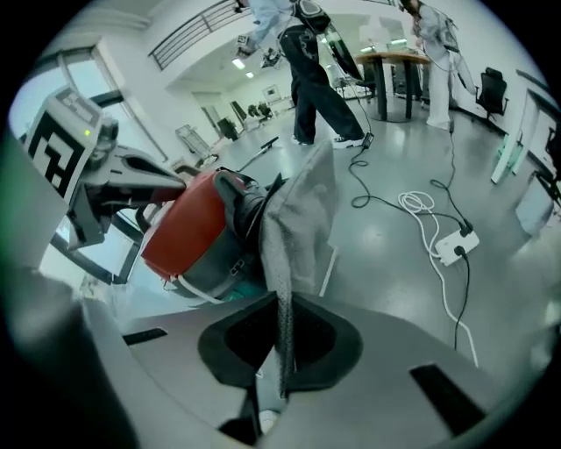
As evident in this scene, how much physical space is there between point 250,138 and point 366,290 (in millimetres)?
3227

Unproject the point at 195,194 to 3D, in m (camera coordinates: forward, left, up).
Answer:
(0.139, 0.106, 0.039)

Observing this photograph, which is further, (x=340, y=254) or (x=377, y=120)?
(x=377, y=120)

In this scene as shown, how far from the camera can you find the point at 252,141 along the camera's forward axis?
2.24m

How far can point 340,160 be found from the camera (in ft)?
2.69

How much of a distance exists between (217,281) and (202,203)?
0.367ft

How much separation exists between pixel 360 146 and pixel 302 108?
549mm

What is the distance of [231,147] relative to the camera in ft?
8.87

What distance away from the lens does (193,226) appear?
14.1 cm

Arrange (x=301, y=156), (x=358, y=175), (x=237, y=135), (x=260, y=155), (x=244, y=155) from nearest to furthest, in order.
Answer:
(x=358, y=175) → (x=301, y=156) → (x=260, y=155) → (x=244, y=155) → (x=237, y=135)

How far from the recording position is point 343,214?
55.7 cm

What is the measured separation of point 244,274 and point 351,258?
39.3 cm

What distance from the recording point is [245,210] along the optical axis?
0.15 metres

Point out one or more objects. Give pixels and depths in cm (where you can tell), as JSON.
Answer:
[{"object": "grey fabric dust bag", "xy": [294, 219]}, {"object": "vacuum", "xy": [189, 232], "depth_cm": 14.0}]

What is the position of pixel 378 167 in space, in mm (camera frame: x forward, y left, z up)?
(652, -555, 348)

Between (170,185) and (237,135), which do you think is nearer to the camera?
(170,185)

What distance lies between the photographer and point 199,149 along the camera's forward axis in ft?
8.92

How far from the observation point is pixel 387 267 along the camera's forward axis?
36.9cm
